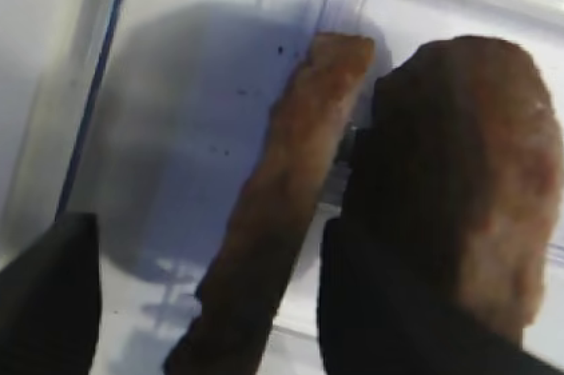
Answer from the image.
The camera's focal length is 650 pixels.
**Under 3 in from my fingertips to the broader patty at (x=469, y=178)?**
yes

